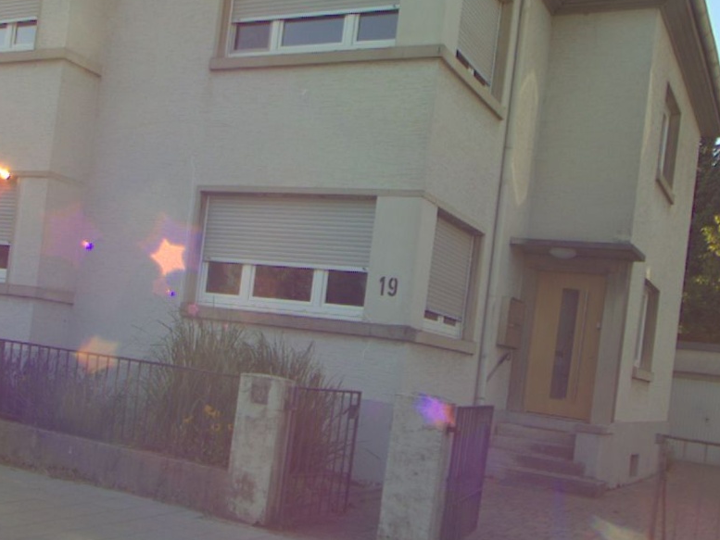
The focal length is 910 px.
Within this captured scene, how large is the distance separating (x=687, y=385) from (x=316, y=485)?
55.7 ft

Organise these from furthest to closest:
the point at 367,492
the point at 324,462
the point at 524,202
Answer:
the point at 524,202
the point at 367,492
the point at 324,462

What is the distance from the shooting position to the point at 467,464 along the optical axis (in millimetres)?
7169

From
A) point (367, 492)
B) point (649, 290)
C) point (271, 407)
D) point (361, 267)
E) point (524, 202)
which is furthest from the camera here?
point (649, 290)

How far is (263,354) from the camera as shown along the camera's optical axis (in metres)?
8.77

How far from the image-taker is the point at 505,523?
924cm

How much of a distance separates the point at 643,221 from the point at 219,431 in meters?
8.64

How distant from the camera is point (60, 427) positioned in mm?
8720

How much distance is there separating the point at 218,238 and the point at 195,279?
58 cm

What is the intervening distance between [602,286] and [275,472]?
797 cm

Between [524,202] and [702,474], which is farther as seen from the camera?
[702,474]

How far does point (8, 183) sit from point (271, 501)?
701 cm

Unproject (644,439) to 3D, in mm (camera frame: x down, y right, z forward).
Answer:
(2809, 4791, 16010)

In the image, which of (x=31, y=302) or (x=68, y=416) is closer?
(x=68, y=416)

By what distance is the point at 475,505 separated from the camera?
7.76 metres

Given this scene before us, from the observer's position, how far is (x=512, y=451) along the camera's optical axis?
12951 mm

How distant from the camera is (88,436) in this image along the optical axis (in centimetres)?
861

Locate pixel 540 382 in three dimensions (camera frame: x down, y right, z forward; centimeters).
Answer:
(165, 269, 1408)

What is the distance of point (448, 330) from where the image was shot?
1195 cm

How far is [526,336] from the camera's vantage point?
14039 mm

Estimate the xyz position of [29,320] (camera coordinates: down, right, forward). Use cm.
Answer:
(63, -432, 1155)

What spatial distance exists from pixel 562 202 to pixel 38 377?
793cm

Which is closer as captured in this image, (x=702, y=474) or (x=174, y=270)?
(x=174, y=270)
